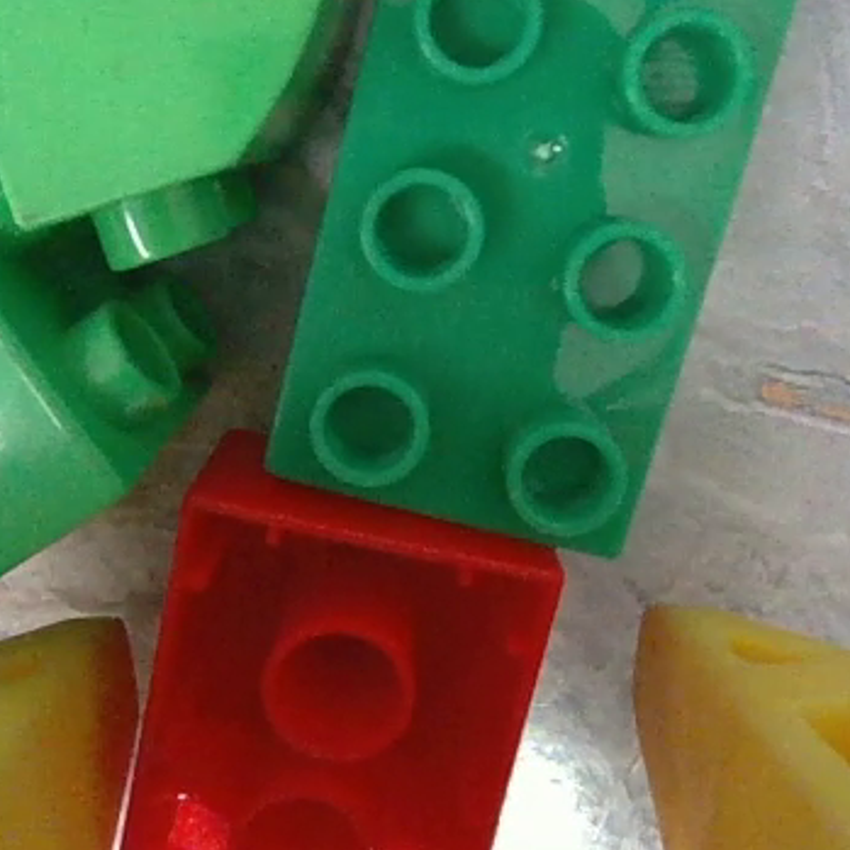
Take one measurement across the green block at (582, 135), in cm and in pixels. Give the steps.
Physical span ~ 3.1 cm
Edges: (362, 79), (742, 177)
Span in pixels = sqrt((742 - 362)**2 + (177 - 79)**2) = 392 px
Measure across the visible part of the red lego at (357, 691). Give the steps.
Physical span ~ 3.1 cm
Edges: (156, 653), (522, 722)
Span in pixels = sqrt((522 - 156)**2 + (722 - 653)**2) = 372 px
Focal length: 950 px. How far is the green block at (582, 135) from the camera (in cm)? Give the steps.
Depth = focal length * physical span / span in pixels = 950 * 3.1 / 392 = 7.5 cm
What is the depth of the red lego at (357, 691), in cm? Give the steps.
Depth = focal length * physical span / span in pixels = 950 * 3.1 / 372 = 7.9 cm
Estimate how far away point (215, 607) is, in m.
0.077
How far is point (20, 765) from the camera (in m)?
0.067
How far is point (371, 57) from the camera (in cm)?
7.3
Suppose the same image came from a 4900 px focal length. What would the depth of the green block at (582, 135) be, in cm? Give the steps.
Depth = focal length * physical span / span in pixels = 4900 * 3.1 / 392 = 38.8 cm
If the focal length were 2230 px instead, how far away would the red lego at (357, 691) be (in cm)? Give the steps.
Depth = focal length * physical span / span in pixels = 2230 * 3.1 / 372 = 18.6 cm
